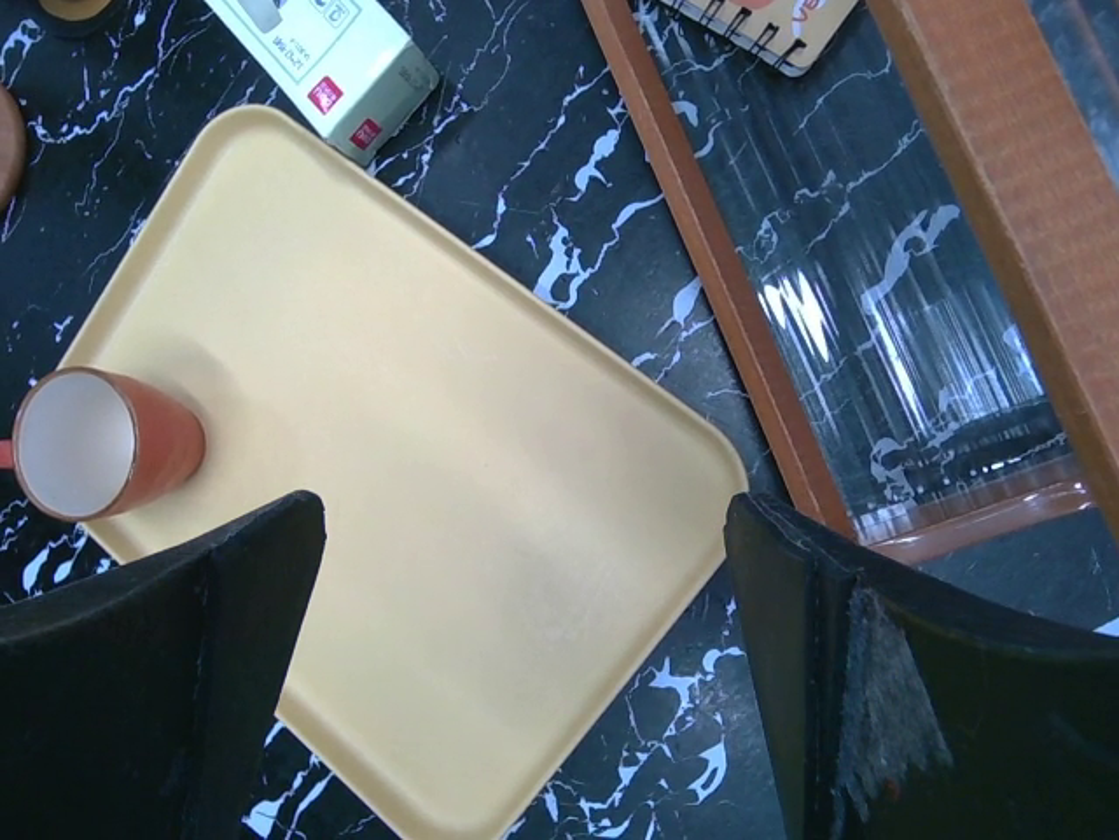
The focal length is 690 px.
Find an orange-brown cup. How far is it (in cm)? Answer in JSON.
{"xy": [102, 441], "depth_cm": 28.0}
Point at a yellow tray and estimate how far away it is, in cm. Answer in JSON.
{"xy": [527, 499], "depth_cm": 29.5}
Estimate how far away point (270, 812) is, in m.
0.324
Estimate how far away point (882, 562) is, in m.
0.101
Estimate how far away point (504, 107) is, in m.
0.303
